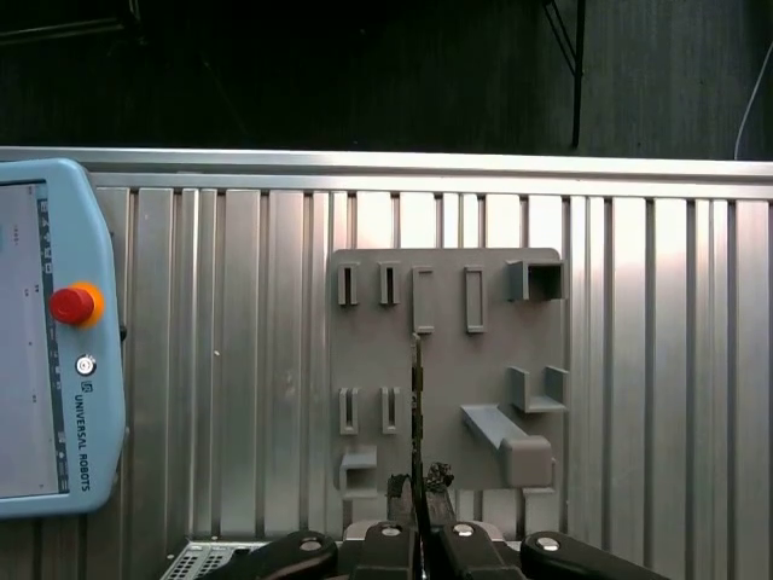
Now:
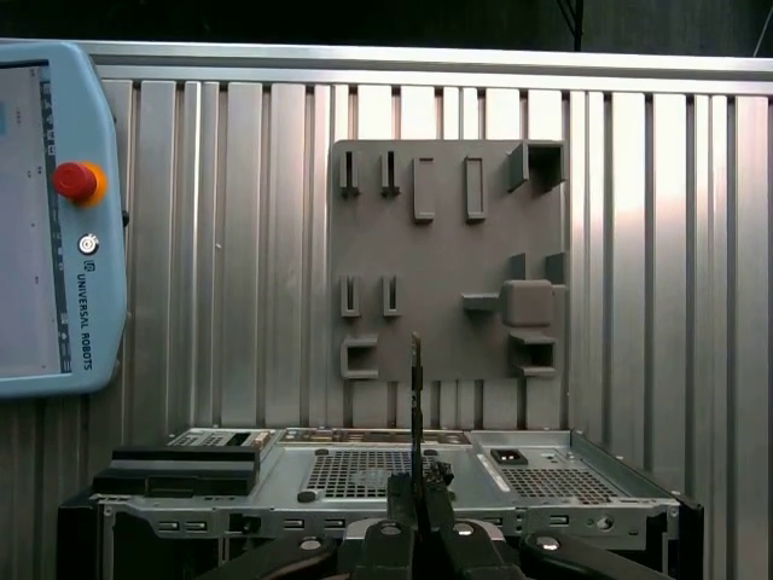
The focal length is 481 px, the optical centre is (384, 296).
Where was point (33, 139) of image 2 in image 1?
[30, 257]
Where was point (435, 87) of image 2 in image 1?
[434, 193]
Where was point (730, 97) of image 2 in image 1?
[730, 201]
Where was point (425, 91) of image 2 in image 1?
[425, 196]
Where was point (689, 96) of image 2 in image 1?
[689, 200]
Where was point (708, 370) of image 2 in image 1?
[708, 476]
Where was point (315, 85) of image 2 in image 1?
[314, 191]
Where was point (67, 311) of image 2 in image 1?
[64, 430]
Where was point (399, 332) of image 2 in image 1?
[398, 446]
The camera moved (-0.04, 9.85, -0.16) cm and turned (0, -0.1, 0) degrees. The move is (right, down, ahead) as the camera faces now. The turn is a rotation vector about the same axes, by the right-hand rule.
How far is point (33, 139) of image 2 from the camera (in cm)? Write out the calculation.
Match in image 1: (30, 257)
Lens distortion: small
Without the rotation = (30, 257) rotated by (0, 0.1, 0) degrees = (31, 257)
Parallax in y = 257 − 139 = 118 px
Pixels from centre = 257 − 296 = -39 px
Depth = (focal length × move down − pixels from centre × move ahead) ÷ parallax = (481 × 9.85 − (-39) × (-0.16)) ÷ 118 = (4737.85 − 6.24) ÷ 118 = 4731.61 ÷ 118 = 40.1 cm
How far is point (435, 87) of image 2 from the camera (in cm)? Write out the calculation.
Match in image 1: (434, 193)
Lens distortion: small
Without the rotation = (434, 193) rotated by (0, 0.1, 0) degrees = (435, 193)
Parallax in y = 193 − 87 = 106 px
Pixels from centre = 193 − 296 = -103 px
Depth = (focal length × move down − pixels from centre × move ahead) ÷ parallax = (481 × 9.85 − (-103) × (-0.16)) ÷ 106 = (4737.85 − 16.48) ÷ 106 = 4721.37 ÷ 106 = 44.5 cm
